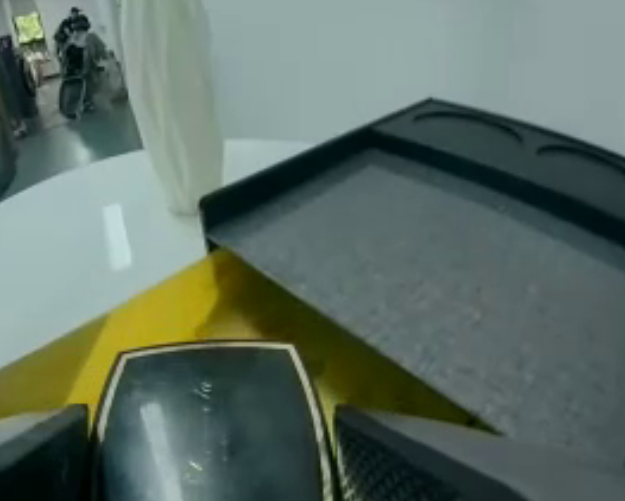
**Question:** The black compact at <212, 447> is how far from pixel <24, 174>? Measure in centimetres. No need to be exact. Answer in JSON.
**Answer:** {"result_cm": 317}

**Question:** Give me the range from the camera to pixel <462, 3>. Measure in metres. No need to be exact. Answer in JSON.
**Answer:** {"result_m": 0.35}

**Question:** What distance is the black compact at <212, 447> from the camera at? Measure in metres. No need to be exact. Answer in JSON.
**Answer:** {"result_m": 0.08}

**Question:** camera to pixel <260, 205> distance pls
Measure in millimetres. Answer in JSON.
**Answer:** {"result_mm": 194}

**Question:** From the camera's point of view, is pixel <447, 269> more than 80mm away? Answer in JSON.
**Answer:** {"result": true}

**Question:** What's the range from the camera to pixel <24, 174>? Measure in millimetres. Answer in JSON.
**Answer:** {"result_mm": 2225}

